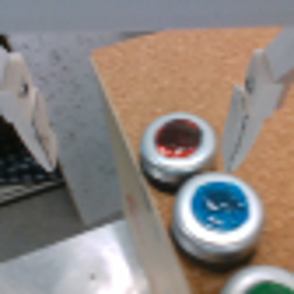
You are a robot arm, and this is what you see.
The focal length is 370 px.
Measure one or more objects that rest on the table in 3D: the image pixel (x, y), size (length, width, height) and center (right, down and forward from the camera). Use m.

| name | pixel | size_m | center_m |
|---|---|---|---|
| blue silver round button | [218, 218] | [0.064, 0.062, 0.042] | [0.053, 0.059, 0.285] |
| blue silver round button | [173, 148] | [0.067, 0.060, 0.040] | [0.029, 0.007, 0.331] |

